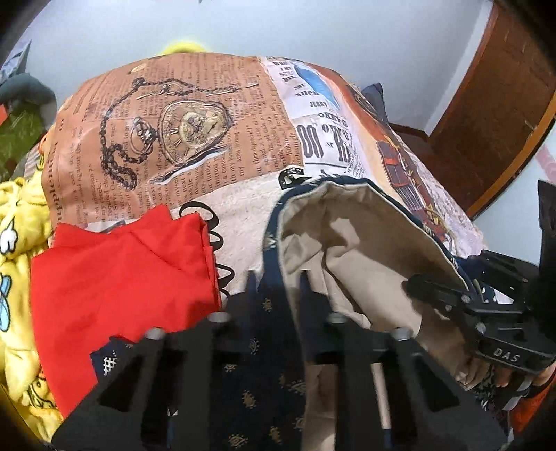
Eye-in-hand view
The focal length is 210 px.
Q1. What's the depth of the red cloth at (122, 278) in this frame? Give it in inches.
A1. Its depth is about 6.3 in.

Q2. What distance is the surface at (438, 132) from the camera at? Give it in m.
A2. About 1.485 m from the camera.

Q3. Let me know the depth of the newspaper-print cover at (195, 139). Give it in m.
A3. It's about 0.290 m away.

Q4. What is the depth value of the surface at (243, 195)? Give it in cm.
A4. 24.3 cm or so.

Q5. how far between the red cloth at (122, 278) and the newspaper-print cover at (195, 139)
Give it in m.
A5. That's roughly 0.224 m.

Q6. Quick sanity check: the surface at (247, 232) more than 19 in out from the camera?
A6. no

